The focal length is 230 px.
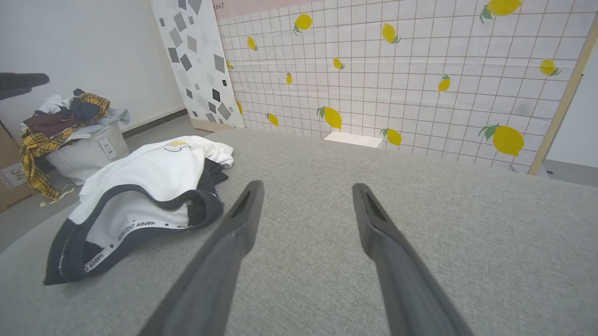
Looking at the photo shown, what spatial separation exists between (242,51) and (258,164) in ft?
2.91

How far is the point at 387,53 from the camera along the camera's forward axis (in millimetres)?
739

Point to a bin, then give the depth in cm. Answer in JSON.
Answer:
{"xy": [89, 151], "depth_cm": 113.9}

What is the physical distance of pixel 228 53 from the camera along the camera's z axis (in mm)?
1114

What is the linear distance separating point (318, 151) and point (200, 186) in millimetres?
199

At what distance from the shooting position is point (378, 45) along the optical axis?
74.1cm

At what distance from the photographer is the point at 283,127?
114.6 centimetres

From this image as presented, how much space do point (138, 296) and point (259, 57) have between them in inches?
40.31

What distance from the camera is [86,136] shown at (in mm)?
1095

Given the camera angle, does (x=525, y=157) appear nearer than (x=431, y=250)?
No

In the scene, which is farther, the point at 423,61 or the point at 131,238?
the point at 423,61

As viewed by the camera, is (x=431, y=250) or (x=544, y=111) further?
(x=544, y=111)

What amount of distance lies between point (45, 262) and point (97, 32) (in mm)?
1795

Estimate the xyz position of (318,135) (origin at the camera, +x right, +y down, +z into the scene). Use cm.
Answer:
(8.9, -14.3, 104.7)

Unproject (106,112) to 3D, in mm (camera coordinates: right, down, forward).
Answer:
(-1002, -284, 1172)

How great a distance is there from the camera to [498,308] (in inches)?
6.05

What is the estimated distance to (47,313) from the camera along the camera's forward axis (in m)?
0.20

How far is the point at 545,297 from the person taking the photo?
0.15m
